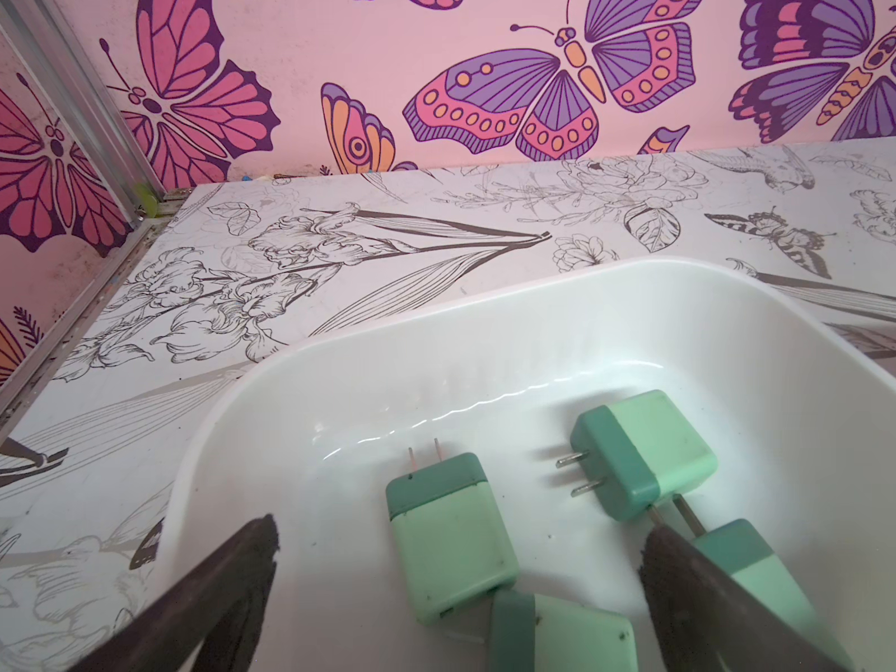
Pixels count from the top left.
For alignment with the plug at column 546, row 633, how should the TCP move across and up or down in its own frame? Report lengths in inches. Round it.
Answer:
right by 1, down by 2
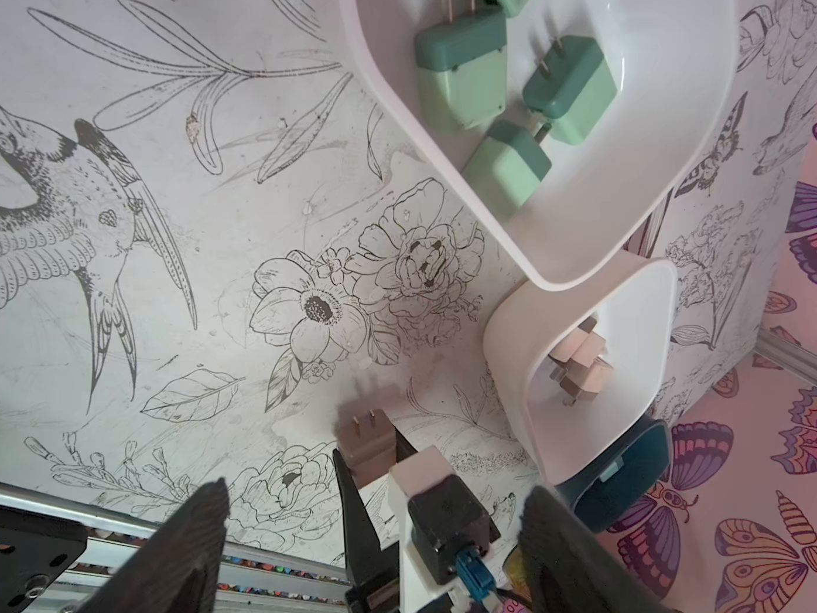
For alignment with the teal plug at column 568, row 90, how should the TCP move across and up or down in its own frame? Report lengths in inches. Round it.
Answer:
right by 4, up by 3
